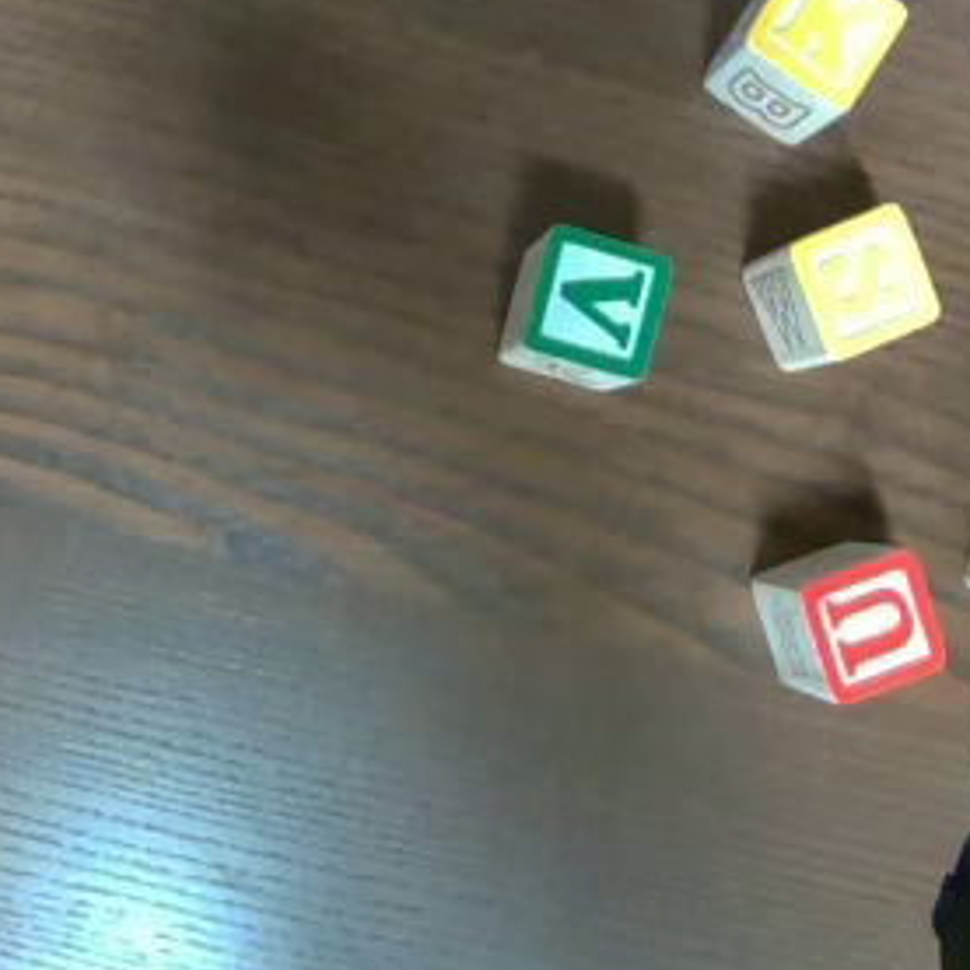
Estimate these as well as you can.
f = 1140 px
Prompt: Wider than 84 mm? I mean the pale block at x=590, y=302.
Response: no

